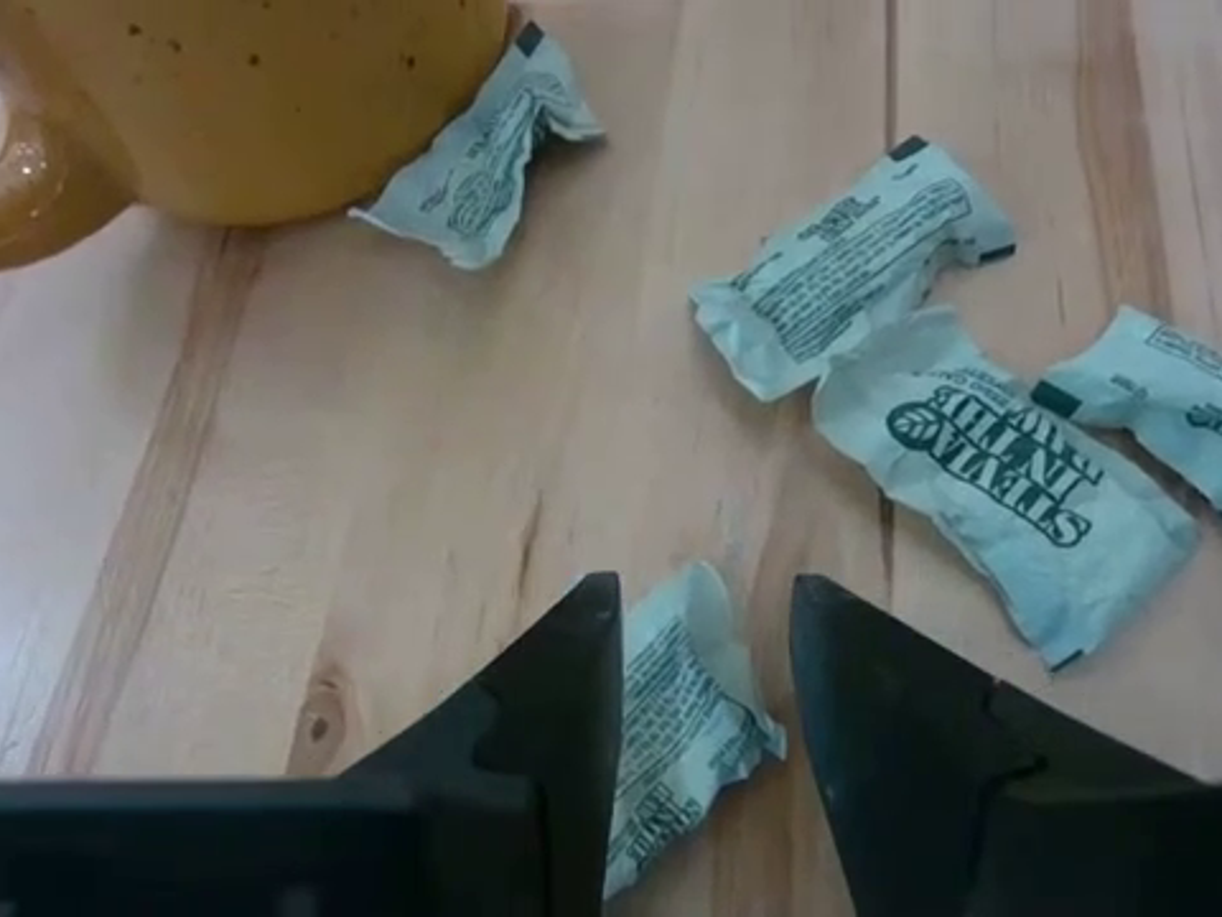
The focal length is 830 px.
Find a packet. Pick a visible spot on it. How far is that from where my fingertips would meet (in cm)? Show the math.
Where the fingertips would meet: pixel (709, 609), depth ≈ 11.0 cm
Packet: pixel (1052, 513), depth ≈ 11.7 cm
Forward = object depth − fingertip depth = 11.7 − 11.0 = 0.7 cm
Right of the fingertips ≈ 4.9 cm
Down from the fingertips ≈ -1.2 cm
Total distance = √(forward² + right² + down²) = √(0.7² + 4.9² + (-1.2)²) = 5.1 cm
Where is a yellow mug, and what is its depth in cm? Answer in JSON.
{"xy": [238, 113], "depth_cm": 13.7}
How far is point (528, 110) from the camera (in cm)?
15.2
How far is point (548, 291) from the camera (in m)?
0.150
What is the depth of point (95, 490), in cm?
14.7
